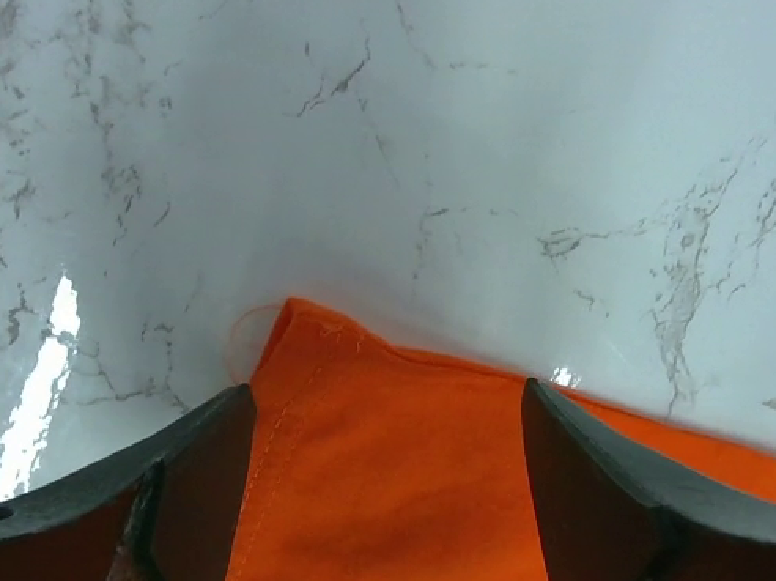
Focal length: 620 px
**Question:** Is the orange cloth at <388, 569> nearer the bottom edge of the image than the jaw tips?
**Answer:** Yes.

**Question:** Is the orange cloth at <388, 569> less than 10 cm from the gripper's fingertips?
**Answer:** Yes.

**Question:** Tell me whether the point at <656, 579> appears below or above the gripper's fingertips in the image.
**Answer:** Below.

